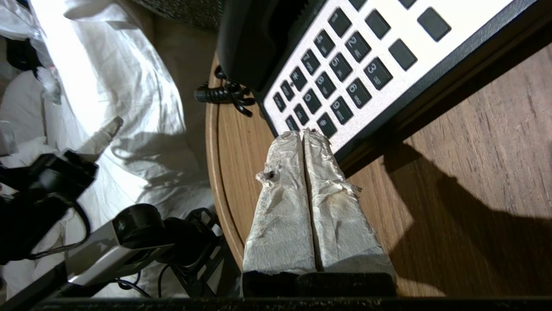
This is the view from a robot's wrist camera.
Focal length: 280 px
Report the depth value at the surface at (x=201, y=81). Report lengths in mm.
About 516 mm.
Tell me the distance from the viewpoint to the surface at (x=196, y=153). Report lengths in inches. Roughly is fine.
Looks like 22 in.
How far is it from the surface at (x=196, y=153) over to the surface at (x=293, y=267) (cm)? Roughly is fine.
It comes to 52 cm.
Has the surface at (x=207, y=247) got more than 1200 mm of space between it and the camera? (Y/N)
N.
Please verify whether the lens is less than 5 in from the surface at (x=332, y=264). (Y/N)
Y.
